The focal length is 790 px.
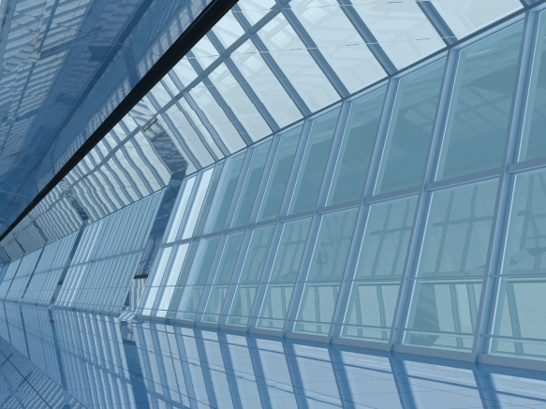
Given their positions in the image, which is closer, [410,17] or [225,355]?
[410,17]

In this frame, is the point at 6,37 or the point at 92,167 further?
the point at 92,167

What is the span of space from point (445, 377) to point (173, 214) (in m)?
16.2

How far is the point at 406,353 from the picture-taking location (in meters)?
11.3

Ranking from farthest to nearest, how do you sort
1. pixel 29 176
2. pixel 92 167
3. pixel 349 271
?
pixel 29 176, pixel 92 167, pixel 349 271

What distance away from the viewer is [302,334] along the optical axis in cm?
1468

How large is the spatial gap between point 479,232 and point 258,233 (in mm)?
11880

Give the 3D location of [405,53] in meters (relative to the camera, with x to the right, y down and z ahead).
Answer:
(2.12, -2.35, 12.48)

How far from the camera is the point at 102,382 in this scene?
741 centimetres

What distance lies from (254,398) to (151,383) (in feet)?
4.41

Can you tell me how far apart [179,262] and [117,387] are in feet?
54.4

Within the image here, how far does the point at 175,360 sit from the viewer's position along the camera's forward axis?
9804 millimetres

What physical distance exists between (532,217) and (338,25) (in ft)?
119

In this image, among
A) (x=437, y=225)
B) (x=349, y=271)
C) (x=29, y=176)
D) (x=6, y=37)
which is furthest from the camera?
(x=437, y=225)

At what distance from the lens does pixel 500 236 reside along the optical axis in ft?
33.1

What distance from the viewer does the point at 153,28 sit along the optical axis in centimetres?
918

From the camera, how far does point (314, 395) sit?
6.54 meters

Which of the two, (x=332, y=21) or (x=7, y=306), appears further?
(x=7, y=306)

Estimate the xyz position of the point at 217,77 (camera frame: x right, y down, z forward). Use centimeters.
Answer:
(-83, -187, 1182)

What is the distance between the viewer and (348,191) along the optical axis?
123ft

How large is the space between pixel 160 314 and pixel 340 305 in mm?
10516

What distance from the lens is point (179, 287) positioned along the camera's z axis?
40798mm

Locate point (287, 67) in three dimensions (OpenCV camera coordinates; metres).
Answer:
(0.22, -2.04, 12.01)
